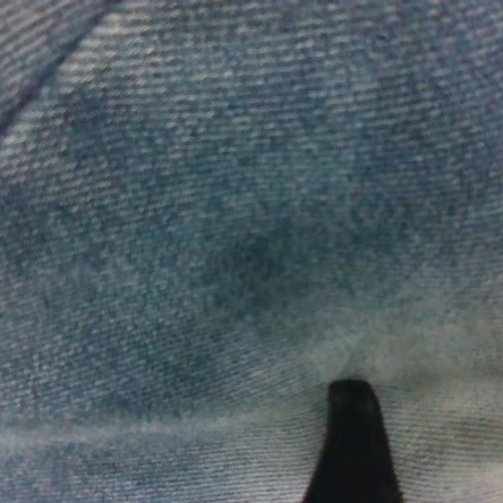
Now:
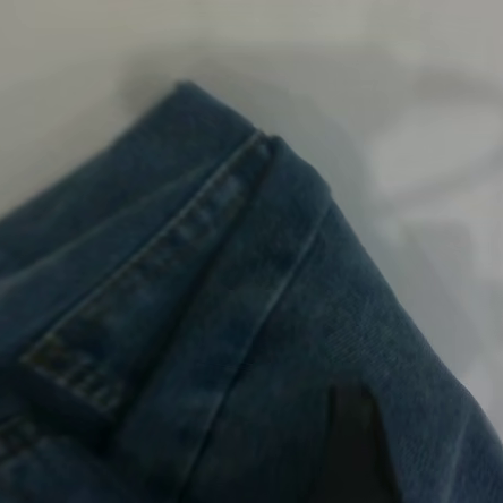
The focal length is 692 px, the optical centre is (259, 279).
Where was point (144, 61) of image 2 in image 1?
out of view
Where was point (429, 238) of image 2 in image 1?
out of view
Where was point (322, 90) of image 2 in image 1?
out of view
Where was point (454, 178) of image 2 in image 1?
out of view
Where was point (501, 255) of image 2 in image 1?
out of view
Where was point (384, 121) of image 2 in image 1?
out of view
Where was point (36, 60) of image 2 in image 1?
out of view
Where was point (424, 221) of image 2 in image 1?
out of view
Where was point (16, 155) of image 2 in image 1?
out of view
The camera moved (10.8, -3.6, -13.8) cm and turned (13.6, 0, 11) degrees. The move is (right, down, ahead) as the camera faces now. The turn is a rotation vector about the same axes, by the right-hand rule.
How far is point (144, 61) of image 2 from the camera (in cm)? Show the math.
Match in image 1: out of view, so can't triangulate
Depth ≈ 23.4 cm
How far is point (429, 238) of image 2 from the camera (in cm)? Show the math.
Match in image 1: out of view, so can't triangulate
Depth ≈ 24.8 cm
